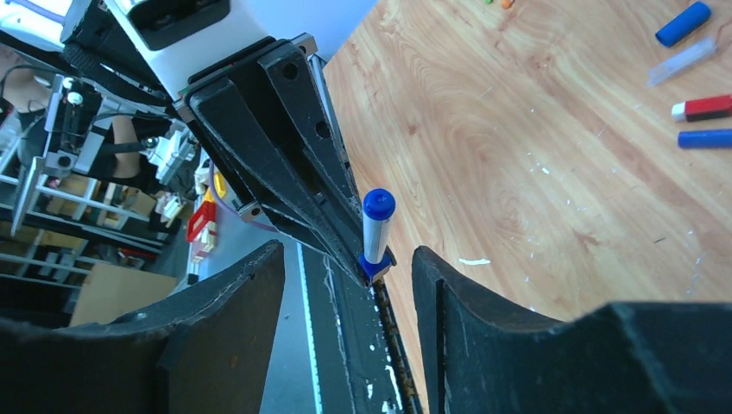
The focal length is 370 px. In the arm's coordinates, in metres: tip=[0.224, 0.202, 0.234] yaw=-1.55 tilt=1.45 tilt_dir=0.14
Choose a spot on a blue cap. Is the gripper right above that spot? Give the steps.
Blue cap: at (380, 203)
Where the gripper would land: (366, 257)
Gap right in the picture ≈ 0.034 m
Gap up in the picture ≈ 0.000 m
Picture right, in the arm's axes = (cos(yaw), sin(yaw)) = (cos(-1.55), sin(-1.55)) = (0.021, -1.000)
Picture up, in the arm's axes = (-sin(yaw), cos(yaw)) = (1.000, 0.021)
Move = gap right * picture right + gap up * picture up = 0.034 * (0.021, -1.000) + 0.000 * (1.000, 0.021) = (0.001, -0.034) m
Goal = tip + move = (0.224, 0.202) + (0.001, -0.034) = (0.225, 0.168) m
Distance to move = sqrt(0.001^2 + (-0.034)^2) = 0.034 m
Lined up (within 0.02 m)? 0.034 >= 0.02, so no
